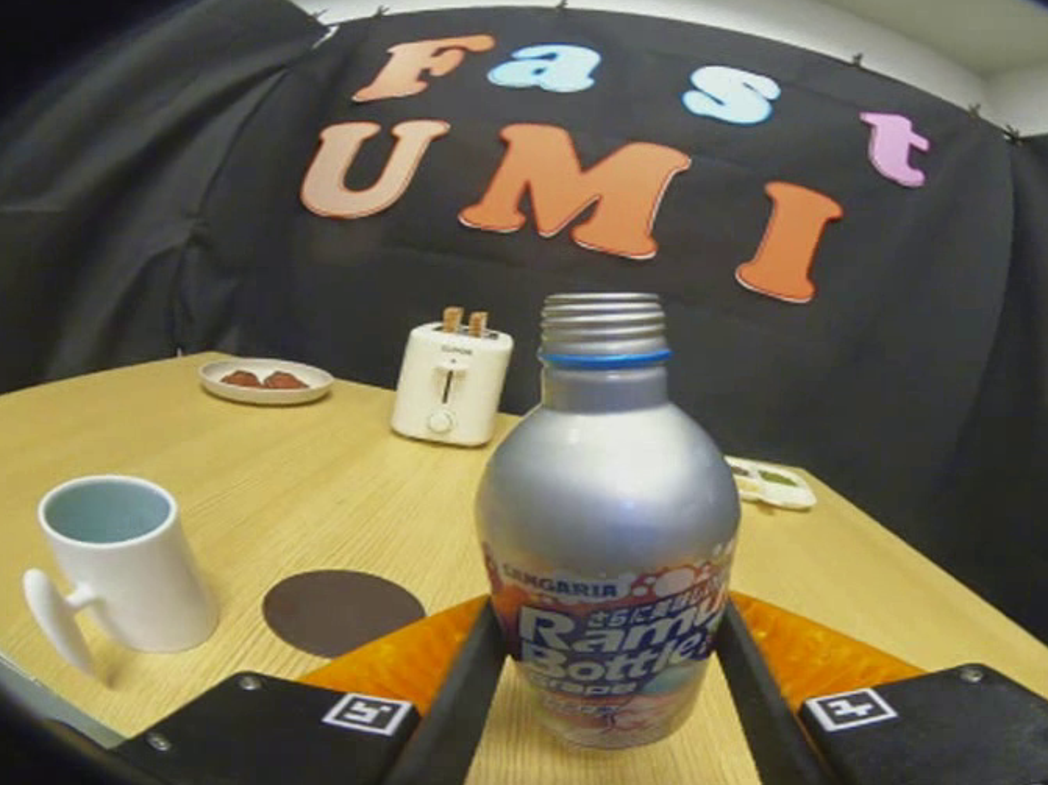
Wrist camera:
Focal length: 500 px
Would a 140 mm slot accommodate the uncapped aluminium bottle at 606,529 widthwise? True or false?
true

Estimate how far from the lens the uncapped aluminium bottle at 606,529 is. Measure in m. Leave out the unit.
0.102

